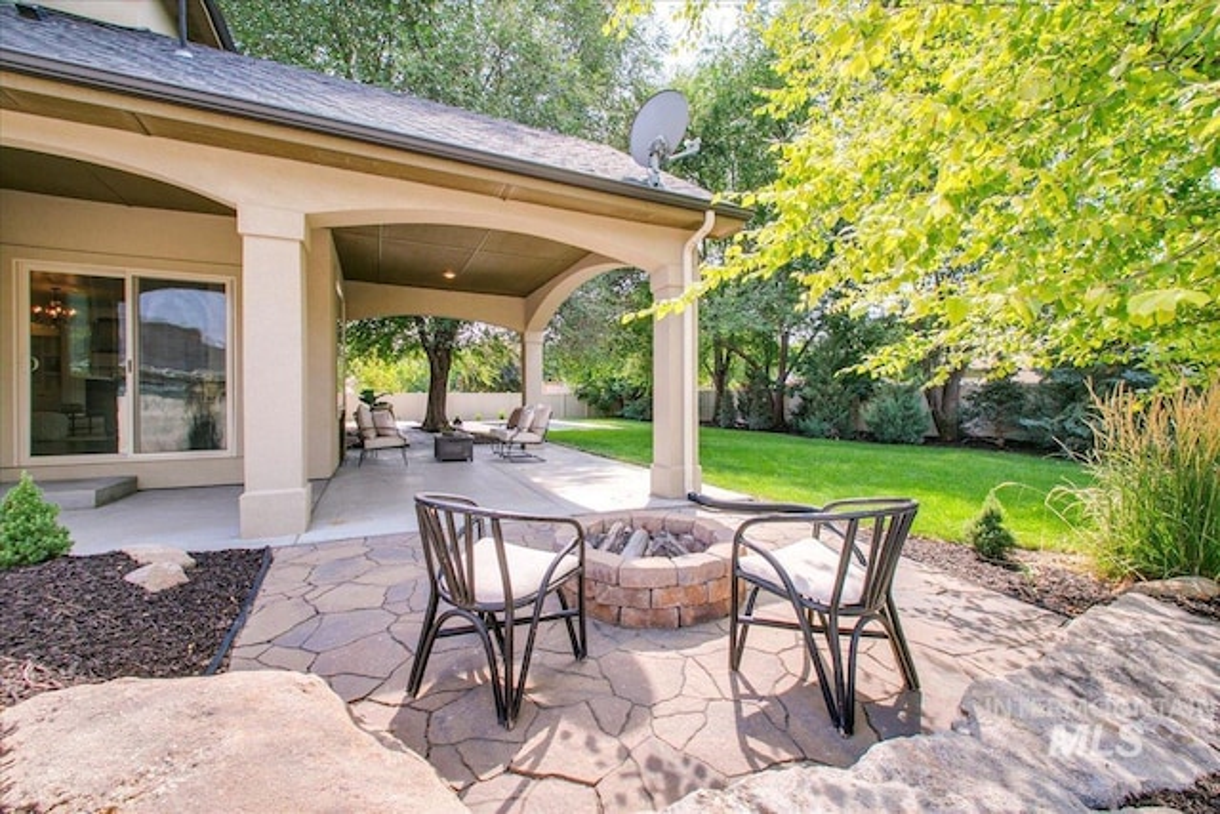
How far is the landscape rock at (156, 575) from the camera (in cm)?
301.2
